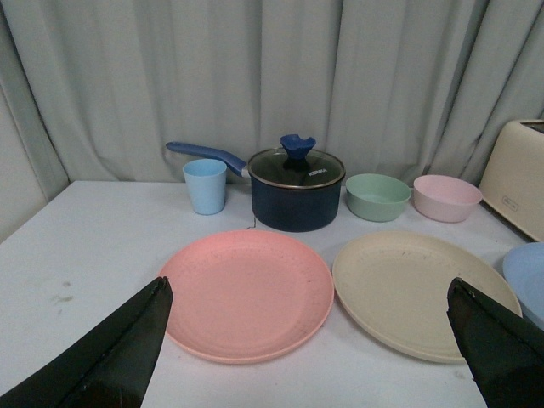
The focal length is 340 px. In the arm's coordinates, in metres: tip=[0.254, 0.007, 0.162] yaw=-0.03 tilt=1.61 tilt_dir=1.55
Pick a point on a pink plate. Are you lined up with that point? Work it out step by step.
Pink plate: at (247, 291)
Where the gripper would land if lowered straight down: below the picture
Error right in the picture ≈ -0.033 m
Error up in the picture ≈ 0.270 m
Picture right, in the arm's axes = (cos(yaw), sin(yaw)) = (cos(-0.03), sin(-0.03)) = (1.000, -0.030)
Picture up, in the arm's axes = (-sin(yaw), cos(yaw)) = (0.030, 1.000)
Move = error right · picture right + error up · picture up = -0.033 · (1.000, -0.030) + 0.270 · (0.030, 1.000) = (-0.025, 0.271) m
Target = tip + move = (0.254, 0.007) + (-0.025, 0.271) = (0.229, 0.278) m
Distance to move = √((-0.025)² + 0.271²) = 0.272 m
Lined up (within 0.02 m)? 0.272 ≥ 0.02, so no
